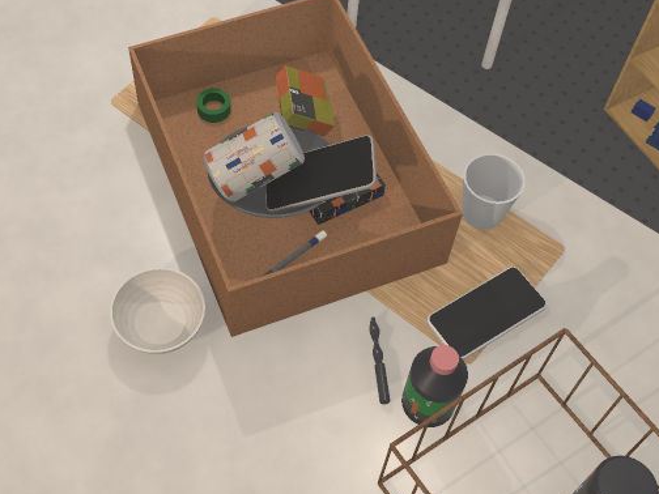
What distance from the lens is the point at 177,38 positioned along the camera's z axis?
4.293 ft

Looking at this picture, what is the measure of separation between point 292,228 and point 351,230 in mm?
78

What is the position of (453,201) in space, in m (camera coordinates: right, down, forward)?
(0.150, -0.055, 1.191)

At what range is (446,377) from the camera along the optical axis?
108.2 cm

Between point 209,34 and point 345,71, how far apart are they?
0.682ft

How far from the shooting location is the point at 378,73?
129.0 centimetres

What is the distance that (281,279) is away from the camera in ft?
3.73

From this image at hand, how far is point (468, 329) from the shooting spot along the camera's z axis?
1.23m

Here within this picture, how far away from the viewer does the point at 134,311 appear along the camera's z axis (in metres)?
1.22

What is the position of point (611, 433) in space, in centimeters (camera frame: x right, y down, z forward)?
(33.3, 22.1, 118.1)

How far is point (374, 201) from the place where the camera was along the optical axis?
1.33 meters

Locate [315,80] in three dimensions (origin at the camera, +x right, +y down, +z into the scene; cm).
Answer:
(-1.9, -23.0, 134.0)

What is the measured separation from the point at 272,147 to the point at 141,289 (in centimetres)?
24.6

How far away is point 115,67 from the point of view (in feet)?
4.69

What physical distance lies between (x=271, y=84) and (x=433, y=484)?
62.2cm

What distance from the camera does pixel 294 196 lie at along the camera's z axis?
1234 millimetres
